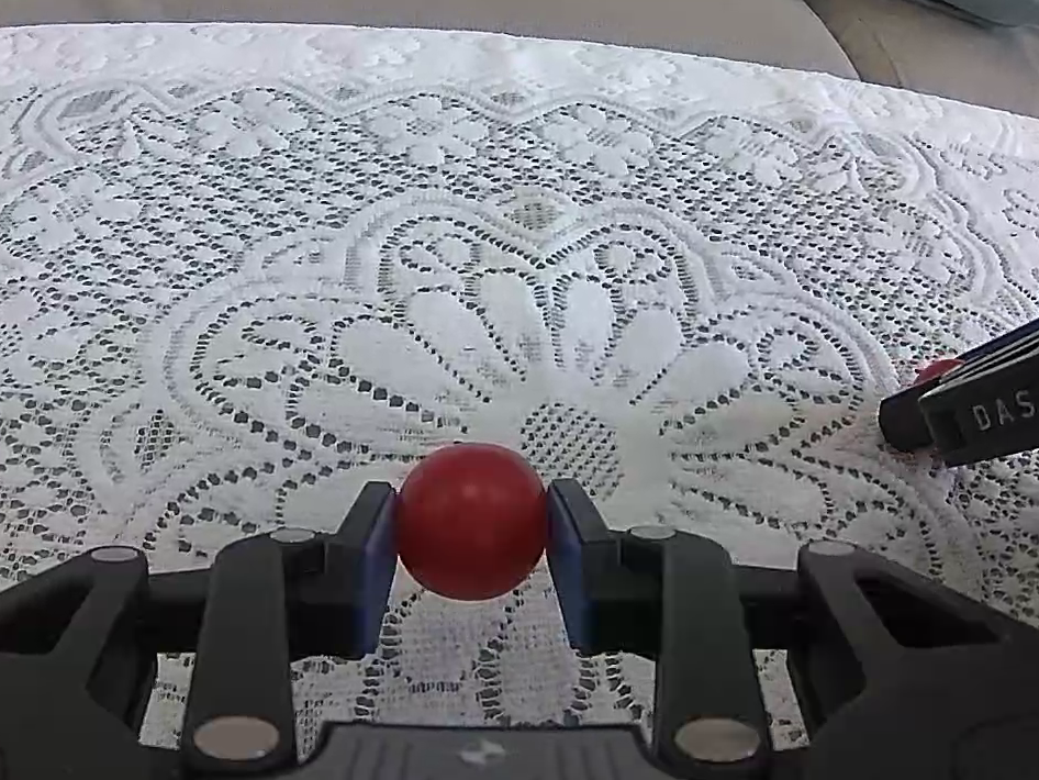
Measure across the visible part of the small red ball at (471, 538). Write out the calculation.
Real span ~ 2.9 cm
Edge pixels: (471, 443), (471, 600)
Span in the image = 600 - 443 = 157 px
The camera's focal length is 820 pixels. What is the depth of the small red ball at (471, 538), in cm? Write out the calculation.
Distance = focal length * real span / span in the image = 820 * 2.9 / 157 = 15.1 cm
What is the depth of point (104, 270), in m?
0.258
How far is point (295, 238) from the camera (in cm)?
28.1
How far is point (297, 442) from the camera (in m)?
0.215
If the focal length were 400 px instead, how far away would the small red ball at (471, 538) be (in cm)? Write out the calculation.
Distance = focal length * real span / span in the image = 400 * 2.9 / 157 = 7.4 cm
